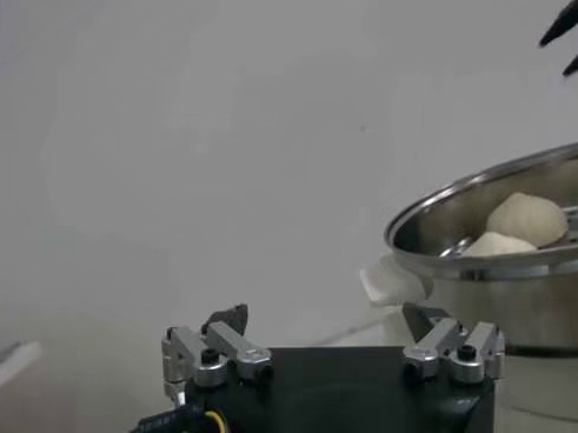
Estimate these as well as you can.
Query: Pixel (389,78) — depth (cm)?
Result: 61.1cm.
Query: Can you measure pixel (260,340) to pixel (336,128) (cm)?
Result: 38.7cm.
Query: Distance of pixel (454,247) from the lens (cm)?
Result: 44.3cm.
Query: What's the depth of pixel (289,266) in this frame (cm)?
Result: 66.3cm.
